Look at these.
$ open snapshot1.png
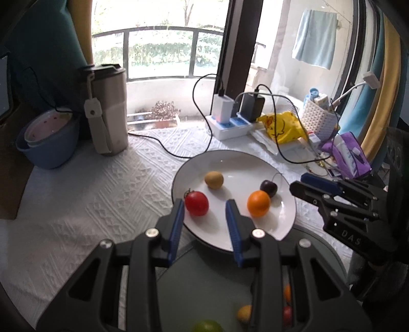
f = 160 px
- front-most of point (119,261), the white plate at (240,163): point (119,261)
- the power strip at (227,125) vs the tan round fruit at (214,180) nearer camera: tan round fruit
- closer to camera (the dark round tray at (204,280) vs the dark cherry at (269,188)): dark round tray
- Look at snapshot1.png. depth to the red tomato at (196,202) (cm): 18.2
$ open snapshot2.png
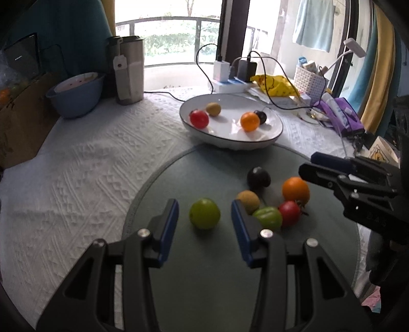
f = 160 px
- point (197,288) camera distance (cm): 10.3
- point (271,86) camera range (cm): 34.3
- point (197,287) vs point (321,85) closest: point (197,287)
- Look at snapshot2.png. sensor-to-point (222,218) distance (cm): 15.3
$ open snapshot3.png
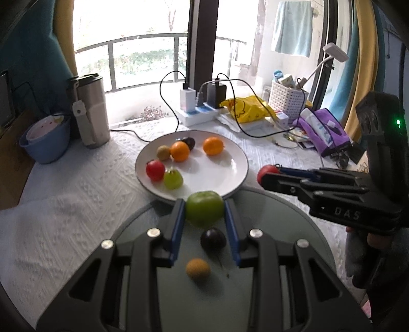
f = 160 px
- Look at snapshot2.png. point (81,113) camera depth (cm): 26.4
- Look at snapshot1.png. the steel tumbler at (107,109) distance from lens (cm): 19.8
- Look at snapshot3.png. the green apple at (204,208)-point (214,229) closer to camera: green apple at (204,208)
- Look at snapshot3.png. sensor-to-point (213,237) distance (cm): 15.4
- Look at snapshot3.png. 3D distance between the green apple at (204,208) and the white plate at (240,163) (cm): 15.8
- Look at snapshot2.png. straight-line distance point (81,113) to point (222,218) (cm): 36.2
